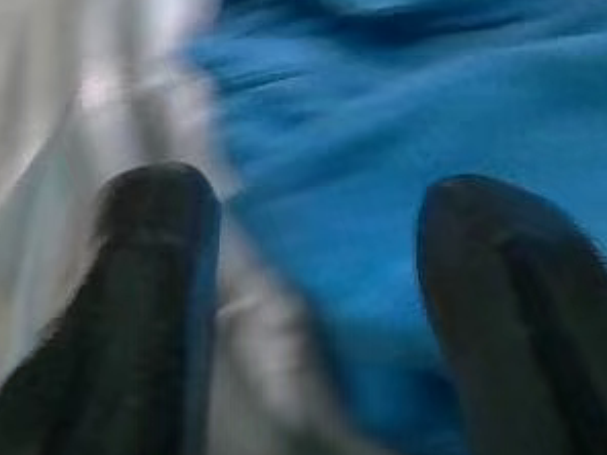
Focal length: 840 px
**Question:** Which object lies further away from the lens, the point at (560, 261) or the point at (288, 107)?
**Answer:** The point at (288, 107) is deeper.

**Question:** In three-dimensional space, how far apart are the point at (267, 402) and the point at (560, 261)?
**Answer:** Roughly 0.120 meters.

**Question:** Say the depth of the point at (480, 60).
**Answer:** It's about 0.199 meters away.

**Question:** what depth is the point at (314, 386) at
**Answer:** The depth is 0.187 meters.

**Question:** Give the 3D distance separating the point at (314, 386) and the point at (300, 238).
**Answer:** Straight line: 0.032 meters.

